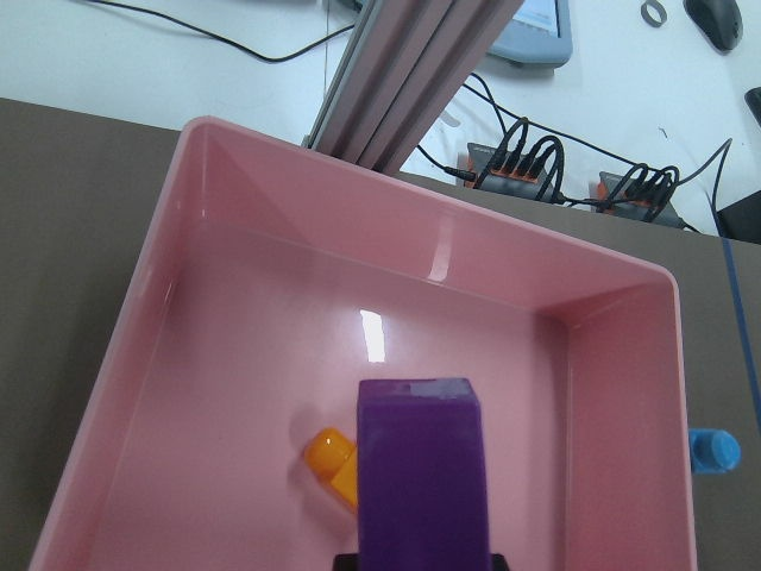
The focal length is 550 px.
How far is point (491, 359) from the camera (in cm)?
41.6
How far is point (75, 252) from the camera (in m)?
0.34
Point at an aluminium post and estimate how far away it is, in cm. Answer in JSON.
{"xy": [392, 82], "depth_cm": 29.9}
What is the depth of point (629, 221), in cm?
51.9
